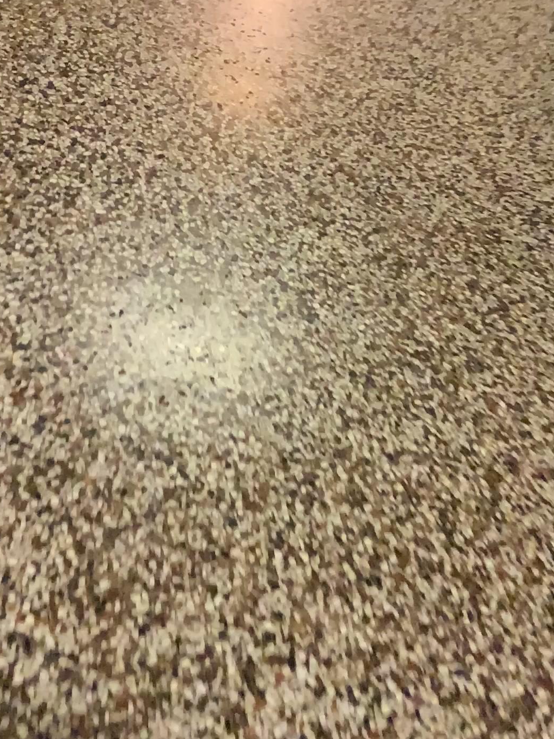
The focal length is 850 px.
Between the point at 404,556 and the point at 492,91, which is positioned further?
the point at 492,91

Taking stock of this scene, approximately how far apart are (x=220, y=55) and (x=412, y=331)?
108 centimetres

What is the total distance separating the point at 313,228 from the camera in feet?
6.55

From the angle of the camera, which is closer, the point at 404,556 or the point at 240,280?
the point at 404,556

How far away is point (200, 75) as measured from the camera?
229cm

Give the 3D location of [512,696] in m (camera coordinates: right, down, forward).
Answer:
(0.37, 0.51, 1.37)

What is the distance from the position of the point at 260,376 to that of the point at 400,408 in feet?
0.95

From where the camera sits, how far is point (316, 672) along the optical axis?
4.28ft

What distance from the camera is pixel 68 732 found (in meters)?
1.15

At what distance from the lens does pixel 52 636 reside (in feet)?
4.00

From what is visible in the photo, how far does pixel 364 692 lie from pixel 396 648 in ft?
0.31

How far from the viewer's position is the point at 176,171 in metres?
1.99

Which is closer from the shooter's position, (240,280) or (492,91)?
(240,280)

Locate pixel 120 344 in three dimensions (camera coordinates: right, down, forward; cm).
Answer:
(-29, -5, 160)

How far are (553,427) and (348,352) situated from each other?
0.46m

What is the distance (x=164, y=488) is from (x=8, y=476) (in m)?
0.25

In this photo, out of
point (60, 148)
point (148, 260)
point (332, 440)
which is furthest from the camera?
point (60, 148)

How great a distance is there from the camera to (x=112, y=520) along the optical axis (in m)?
1.36

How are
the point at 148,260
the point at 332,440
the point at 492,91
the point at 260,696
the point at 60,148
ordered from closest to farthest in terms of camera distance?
the point at 260,696, the point at 332,440, the point at 148,260, the point at 60,148, the point at 492,91

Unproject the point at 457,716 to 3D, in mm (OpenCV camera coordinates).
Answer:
(271, 521, 1323)

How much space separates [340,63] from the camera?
2573 mm

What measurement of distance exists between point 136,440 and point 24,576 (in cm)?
30

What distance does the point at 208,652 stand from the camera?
1.28m
